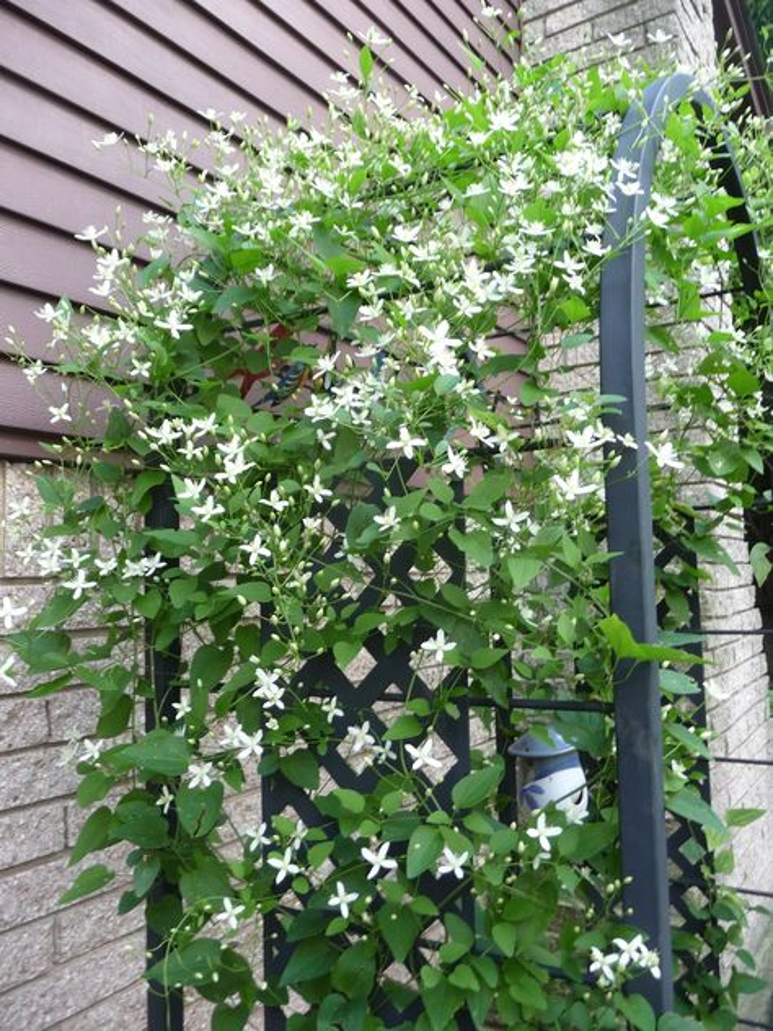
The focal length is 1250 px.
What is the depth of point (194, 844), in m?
2.24
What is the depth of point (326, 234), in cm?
234.6
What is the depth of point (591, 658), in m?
2.15
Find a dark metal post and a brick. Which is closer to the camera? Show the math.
Dark metal post: at (640, 524), depth ≈ 208.7 cm
Brick: at (93, 925), depth ≈ 259.7 cm
Compare the depths: 208.7 < 259.7
Answer: dark metal post
